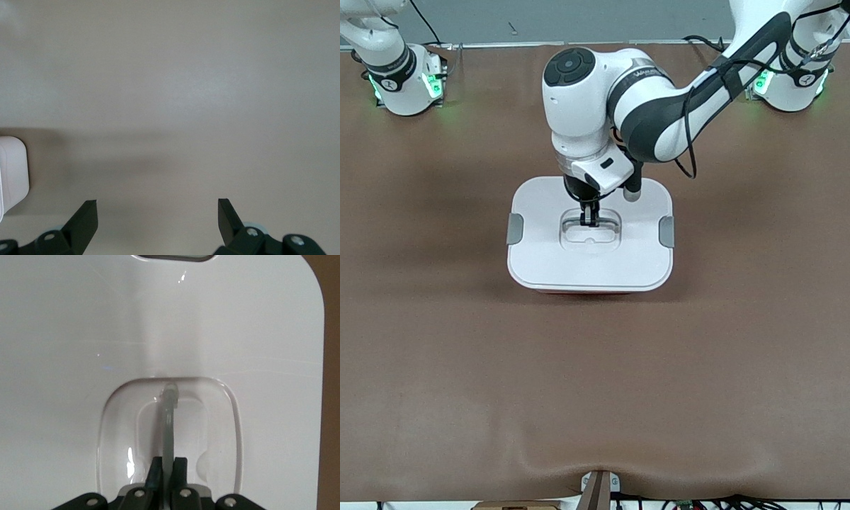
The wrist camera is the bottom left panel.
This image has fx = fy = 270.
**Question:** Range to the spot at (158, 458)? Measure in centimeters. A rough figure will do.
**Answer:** 16

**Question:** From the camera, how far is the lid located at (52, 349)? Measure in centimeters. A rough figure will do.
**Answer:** 18

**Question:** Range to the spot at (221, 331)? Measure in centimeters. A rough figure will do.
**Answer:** 21

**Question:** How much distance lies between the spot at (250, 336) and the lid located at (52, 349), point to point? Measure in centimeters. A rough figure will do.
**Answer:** 15

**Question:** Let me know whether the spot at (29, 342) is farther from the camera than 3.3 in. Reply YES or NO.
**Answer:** YES.

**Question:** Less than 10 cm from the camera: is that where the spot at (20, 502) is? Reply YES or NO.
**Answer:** NO.

